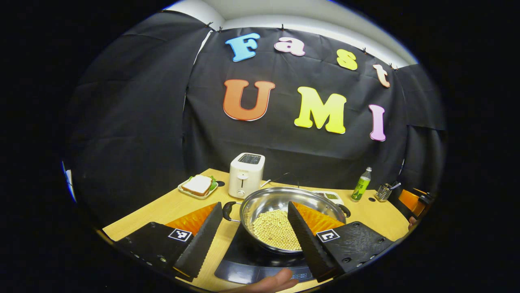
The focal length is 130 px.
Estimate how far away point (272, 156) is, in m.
0.781
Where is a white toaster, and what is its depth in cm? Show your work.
Position in the image: (246, 168)
Opposite edges: (229, 173), (261, 178)
Size in pixels = √((261 - 229)² + (178 - 173)²) = 32 px
Physical size ≈ 12.1 cm
Depth = focal length · physical size / size in pixels = 130 · 12.1 / 32 = 49.2 cm
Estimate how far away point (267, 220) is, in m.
0.299
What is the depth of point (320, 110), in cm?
71.0
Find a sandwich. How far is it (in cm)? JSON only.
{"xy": [197, 186], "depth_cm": 45.1}
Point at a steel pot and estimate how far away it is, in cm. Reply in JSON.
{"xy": [268, 200], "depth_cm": 34.8}
